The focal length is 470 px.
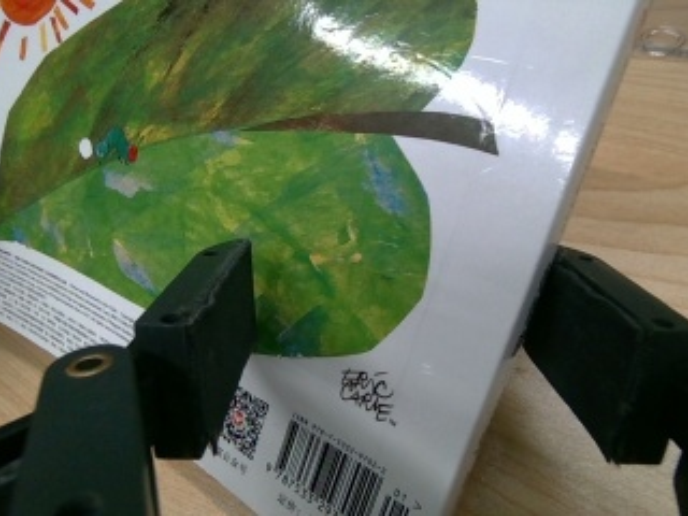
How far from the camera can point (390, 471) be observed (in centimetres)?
8.7

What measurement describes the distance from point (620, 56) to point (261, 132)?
0.218 ft

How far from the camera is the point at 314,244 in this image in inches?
3.64

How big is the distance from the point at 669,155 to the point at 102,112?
6.99 inches

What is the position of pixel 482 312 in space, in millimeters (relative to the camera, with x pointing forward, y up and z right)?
(81, -10, 24)

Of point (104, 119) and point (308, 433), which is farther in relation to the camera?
point (104, 119)

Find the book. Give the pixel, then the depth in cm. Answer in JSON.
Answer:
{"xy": [252, 162], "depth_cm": 9.8}

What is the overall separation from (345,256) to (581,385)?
0.05 metres

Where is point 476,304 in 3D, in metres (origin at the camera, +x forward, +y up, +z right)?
(0.081, -0.008, 0.023)

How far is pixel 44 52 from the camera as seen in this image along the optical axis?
0.13 metres

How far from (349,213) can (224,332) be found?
1.24 inches

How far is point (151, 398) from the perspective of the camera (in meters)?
0.07

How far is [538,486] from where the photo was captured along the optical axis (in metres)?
0.11

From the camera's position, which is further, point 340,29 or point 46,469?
point 340,29

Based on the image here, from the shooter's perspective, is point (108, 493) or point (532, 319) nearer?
point (108, 493)

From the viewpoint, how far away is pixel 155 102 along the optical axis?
113 mm

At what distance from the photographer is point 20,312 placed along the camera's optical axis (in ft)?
0.49

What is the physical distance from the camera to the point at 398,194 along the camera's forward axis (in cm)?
8.6
